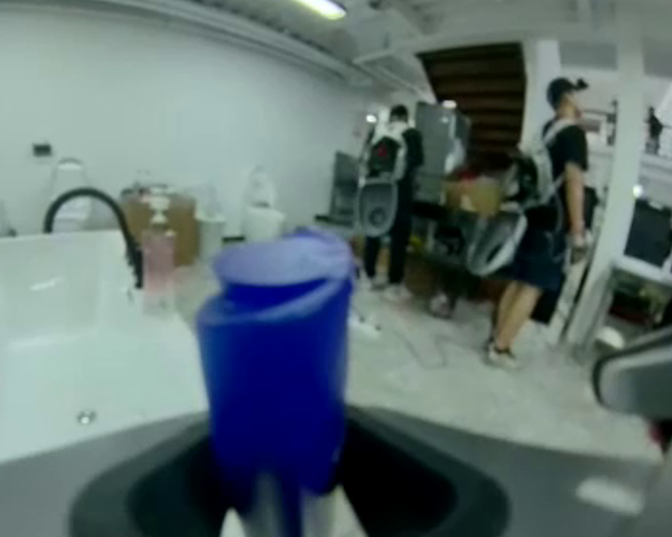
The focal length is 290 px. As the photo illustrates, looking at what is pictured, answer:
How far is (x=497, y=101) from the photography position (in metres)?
3.367

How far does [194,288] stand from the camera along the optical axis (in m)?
1.983

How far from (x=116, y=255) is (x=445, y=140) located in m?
3.309

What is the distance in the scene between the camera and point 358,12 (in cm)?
260.8

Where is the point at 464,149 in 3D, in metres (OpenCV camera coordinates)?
(1.582, -1.416, 3.338)

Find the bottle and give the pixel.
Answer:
(277,360)

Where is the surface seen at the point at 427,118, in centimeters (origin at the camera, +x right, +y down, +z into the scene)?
(110.6, -172.3, 317.9)

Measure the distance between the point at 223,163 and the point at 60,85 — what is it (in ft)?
6.146

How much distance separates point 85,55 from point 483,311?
14.303 ft

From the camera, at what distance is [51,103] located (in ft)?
5.327

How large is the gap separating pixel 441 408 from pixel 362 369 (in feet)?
1.373

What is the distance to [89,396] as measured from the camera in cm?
73.0

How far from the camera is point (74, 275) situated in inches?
38.11

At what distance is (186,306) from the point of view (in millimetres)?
1713

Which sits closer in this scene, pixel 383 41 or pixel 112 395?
pixel 112 395

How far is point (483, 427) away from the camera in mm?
1158

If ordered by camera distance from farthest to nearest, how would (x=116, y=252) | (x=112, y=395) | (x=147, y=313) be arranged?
(x=116, y=252) → (x=112, y=395) → (x=147, y=313)

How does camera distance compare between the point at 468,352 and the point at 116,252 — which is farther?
the point at 468,352
